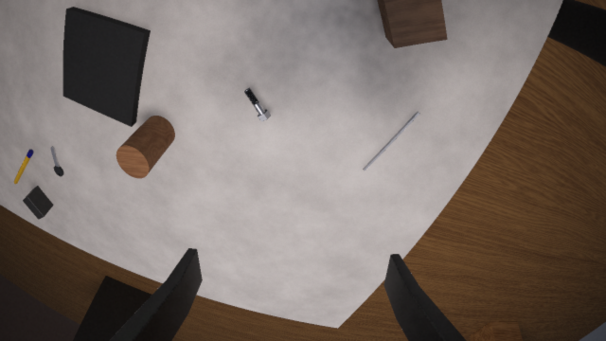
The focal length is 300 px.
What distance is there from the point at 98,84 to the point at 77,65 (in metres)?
0.033

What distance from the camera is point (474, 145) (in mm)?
242

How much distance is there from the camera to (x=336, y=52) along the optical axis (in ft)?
0.687

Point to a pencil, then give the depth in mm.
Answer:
[24,166], 314 mm

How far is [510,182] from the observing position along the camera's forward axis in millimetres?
992

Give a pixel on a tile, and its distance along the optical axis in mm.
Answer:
(103, 63), 216 mm

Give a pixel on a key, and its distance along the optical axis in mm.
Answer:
[57,165], 310 mm

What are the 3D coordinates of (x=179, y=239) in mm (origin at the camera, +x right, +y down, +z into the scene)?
(-164, 91, 367)

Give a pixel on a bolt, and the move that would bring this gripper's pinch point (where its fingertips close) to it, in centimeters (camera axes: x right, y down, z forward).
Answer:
(258,105), offset (-3.2, -9.9, 10.0)

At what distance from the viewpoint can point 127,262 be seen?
1.422ft

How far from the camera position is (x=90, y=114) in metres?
0.261

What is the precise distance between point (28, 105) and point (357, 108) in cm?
39.3

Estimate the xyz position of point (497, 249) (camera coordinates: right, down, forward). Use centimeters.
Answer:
(97.0, 39.4, 123.6)

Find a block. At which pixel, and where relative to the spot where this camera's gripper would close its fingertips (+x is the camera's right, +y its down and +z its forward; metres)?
(412,22), offset (0.071, -0.137, 0.023)

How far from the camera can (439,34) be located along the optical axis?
159mm

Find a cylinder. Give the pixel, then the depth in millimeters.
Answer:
(145, 147), 223 millimeters

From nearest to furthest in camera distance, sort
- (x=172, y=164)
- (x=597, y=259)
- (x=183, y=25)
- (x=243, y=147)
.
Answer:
(x=183, y=25) < (x=243, y=147) < (x=172, y=164) < (x=597, y=259)

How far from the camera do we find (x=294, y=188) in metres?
0.293

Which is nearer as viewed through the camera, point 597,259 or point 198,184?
point 198,184

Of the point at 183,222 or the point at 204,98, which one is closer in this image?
the point at 204,98

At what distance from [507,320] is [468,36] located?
2489mm

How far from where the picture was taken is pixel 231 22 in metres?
0.201

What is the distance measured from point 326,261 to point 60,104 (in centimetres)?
37.4
